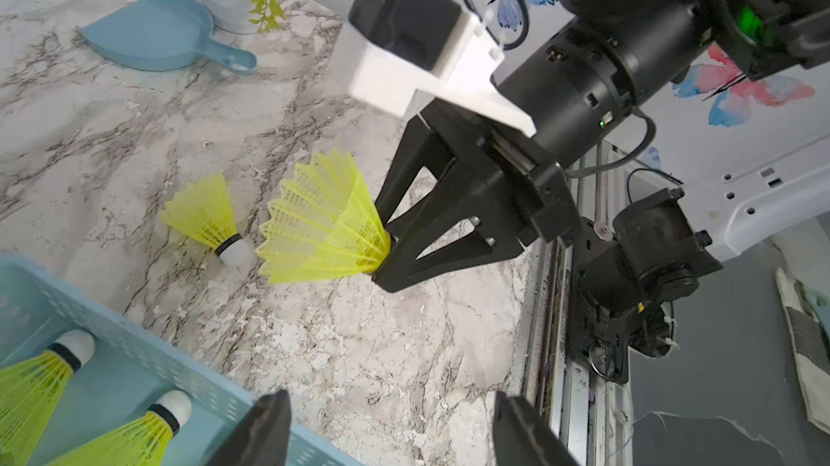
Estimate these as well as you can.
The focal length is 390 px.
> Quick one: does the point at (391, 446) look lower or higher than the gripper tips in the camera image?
Lower.
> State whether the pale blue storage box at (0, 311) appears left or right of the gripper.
Left.
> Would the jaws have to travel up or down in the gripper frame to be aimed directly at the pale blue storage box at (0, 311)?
Down.
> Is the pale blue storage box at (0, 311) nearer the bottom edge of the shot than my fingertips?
No.
